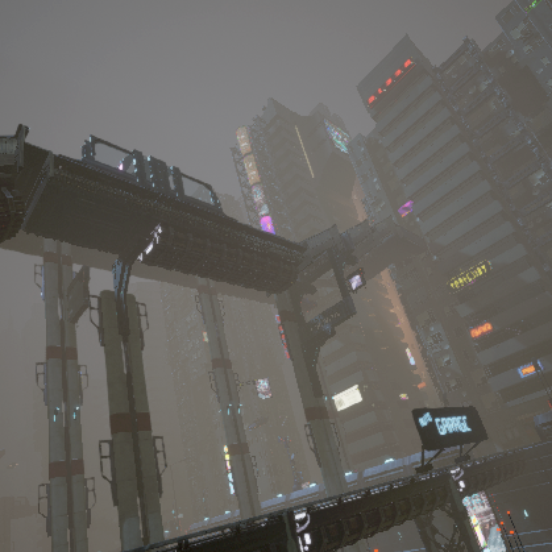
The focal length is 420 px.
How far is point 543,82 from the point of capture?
50222mm

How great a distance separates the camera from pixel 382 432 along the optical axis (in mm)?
54026

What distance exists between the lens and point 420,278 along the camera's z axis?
5415 cm

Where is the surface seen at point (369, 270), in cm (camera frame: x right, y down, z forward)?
(1264, -45, 5642)

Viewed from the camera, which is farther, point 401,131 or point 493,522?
point 401,131

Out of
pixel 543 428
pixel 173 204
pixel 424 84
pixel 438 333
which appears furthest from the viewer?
pixel 424 84

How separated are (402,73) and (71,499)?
204 ft

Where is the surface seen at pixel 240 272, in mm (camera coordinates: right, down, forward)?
(-2426, -113, 30180)

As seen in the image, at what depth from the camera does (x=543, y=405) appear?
41.9 metres

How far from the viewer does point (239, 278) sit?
30943 millimetres

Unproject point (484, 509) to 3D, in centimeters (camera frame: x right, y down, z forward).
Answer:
(1781, 1988, 3280)

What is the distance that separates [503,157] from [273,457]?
59.3 m

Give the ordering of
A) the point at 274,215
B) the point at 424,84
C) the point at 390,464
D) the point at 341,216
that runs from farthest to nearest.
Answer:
the point at 341,216 → the point at 274,215 → the point at 424,84 → the point at 390,464

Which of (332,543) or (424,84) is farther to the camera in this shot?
(424,84)

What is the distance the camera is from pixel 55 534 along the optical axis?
26450mm

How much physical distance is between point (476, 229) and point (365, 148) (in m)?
23.8

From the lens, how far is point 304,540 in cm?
1487

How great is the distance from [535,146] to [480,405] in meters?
29.6

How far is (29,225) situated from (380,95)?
174 feet

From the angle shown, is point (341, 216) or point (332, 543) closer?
point (332, 543)

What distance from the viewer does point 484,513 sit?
32725 millimetres

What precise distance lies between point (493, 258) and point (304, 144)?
47054mm

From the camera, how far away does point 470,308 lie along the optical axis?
154 ft
